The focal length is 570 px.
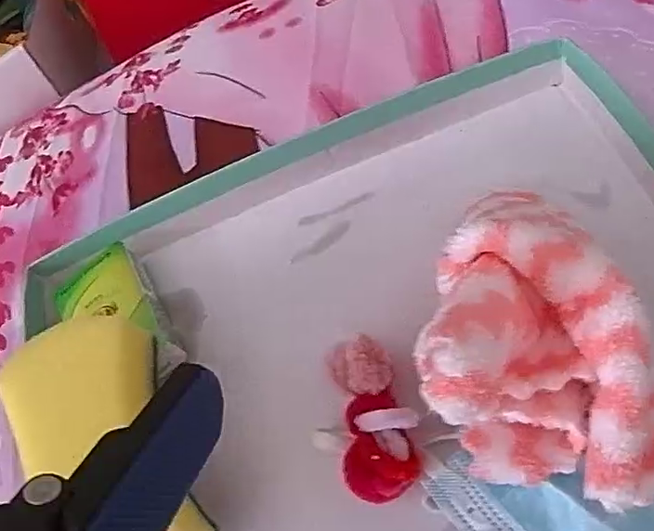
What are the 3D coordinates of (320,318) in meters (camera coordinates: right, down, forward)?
(-0.003, 0.023, 0.242)

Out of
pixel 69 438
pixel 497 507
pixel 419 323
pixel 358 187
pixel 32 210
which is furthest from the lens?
pixel 32 210

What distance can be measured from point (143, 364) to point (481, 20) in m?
0.246

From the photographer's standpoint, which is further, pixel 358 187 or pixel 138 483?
pixel 358 187

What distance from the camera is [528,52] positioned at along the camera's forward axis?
0.242m

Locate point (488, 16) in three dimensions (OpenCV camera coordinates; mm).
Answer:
(87, -140, 290)

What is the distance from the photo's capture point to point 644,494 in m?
0.140

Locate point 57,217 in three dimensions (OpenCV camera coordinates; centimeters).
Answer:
(-16.4, -2.4, 31.6)

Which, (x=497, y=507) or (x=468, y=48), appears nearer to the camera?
(x=497, y=507)

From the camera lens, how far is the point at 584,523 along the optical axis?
0.150 metres

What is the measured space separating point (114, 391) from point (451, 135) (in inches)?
7.35

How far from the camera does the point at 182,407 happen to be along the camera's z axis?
0.335 feet

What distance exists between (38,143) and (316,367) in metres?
0.258

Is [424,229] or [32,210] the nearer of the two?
[424,229]

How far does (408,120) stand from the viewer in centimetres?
25.7

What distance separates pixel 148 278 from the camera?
0.904 ft

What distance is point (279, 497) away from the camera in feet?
0.706

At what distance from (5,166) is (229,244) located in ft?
0.684

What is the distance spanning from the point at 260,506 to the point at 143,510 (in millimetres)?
142

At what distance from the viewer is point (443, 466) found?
18.8 centimetres

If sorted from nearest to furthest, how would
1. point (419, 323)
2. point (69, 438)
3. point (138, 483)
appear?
point (138, 483), point (69, 438), point (419, 323)

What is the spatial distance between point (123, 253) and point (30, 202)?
117 millimetres

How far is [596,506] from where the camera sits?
14.9 centimetres
